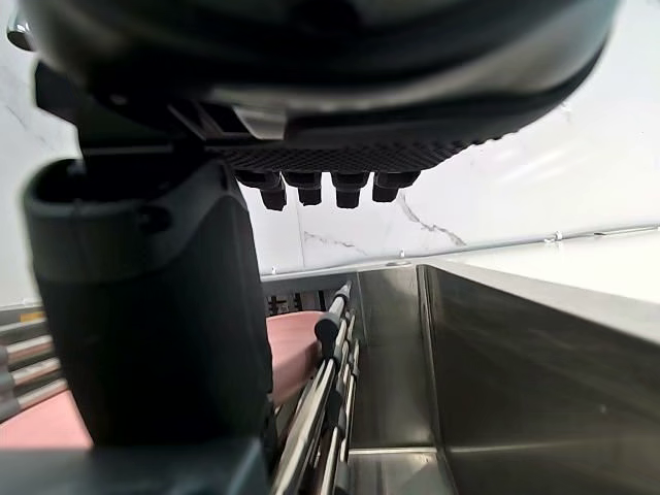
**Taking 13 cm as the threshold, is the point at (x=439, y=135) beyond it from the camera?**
nope

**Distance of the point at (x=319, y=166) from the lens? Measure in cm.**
8.0 cm, roughly.

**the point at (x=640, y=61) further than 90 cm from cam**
nope

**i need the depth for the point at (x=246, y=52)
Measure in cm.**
Maybe 4.4 cm.

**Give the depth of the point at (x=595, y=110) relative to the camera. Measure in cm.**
It's about 42.6 cm away.

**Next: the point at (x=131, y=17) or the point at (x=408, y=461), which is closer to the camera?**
It looks like the point at (x=131, y=17) is nearer.

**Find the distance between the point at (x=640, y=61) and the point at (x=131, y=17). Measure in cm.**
I'd say 63.3 cm.

